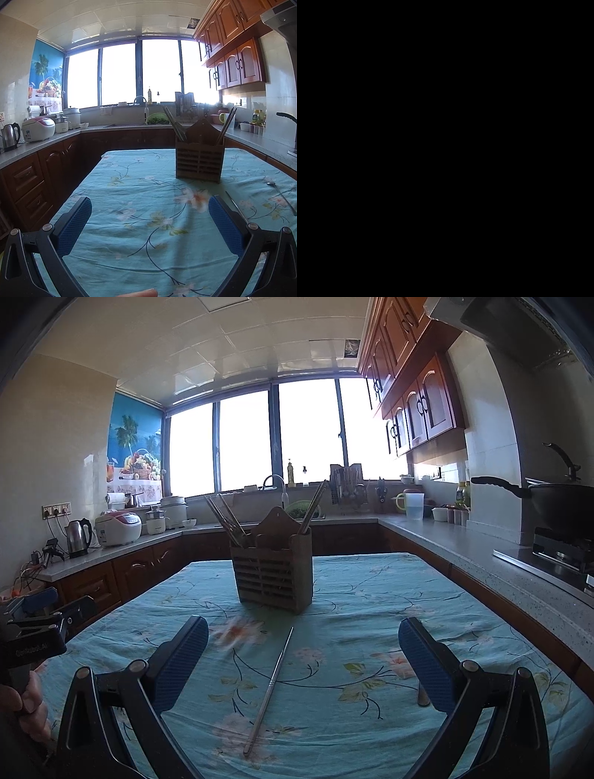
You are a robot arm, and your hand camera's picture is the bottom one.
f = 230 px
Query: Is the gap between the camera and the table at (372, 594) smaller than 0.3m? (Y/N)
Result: N.
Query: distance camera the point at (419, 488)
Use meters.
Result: Maybe 1.860m.
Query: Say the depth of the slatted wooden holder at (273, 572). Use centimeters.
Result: It's 40.1cm away.
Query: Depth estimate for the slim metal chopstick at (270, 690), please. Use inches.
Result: 8.5in from the camera.
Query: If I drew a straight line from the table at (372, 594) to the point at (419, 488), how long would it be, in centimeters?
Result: roughly 182.4cm
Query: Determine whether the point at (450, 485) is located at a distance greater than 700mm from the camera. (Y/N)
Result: Y.
